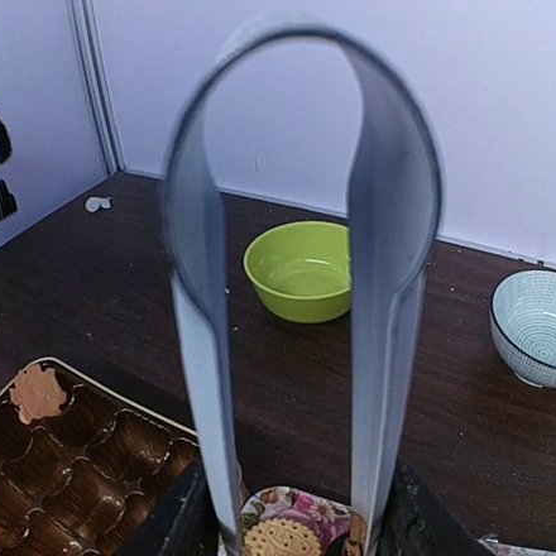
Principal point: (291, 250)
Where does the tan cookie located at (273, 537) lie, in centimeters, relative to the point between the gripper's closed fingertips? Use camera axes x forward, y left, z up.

(11.0, 1.2, -10.6)

